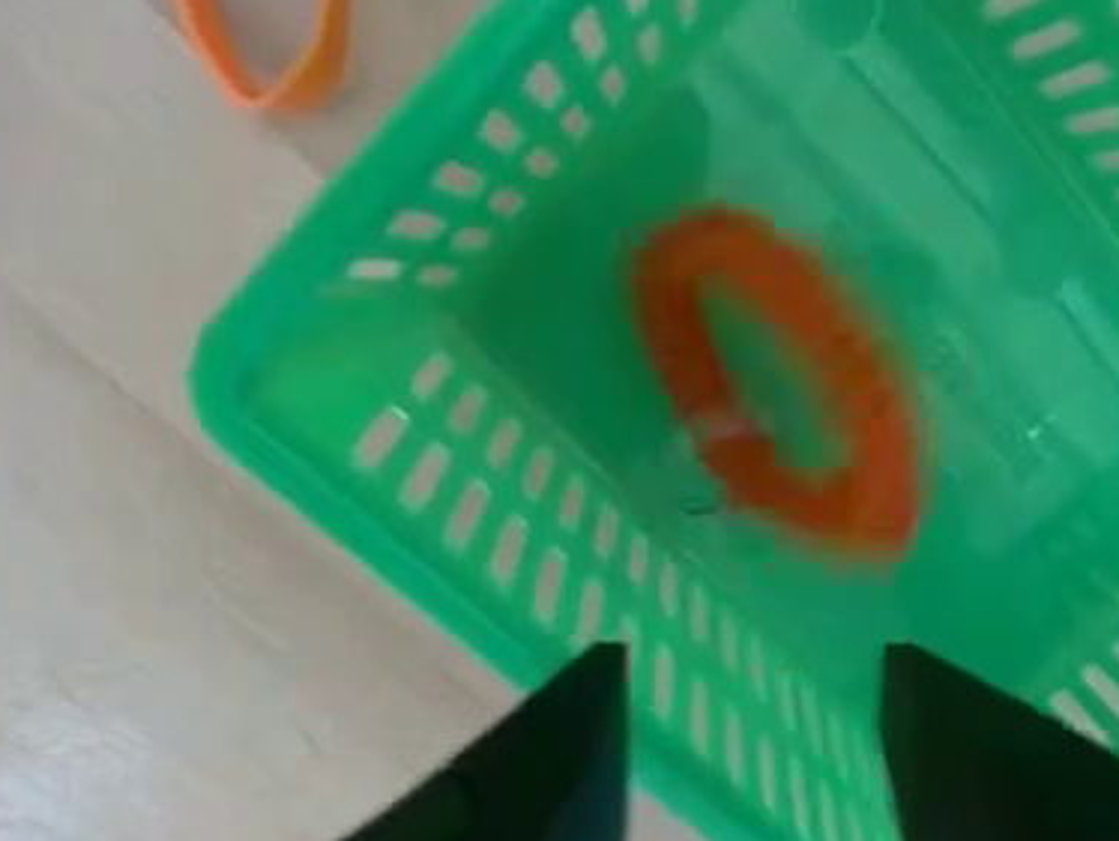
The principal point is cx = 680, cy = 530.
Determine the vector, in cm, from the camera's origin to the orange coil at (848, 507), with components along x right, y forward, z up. (3.0, 16.7, 0.3)
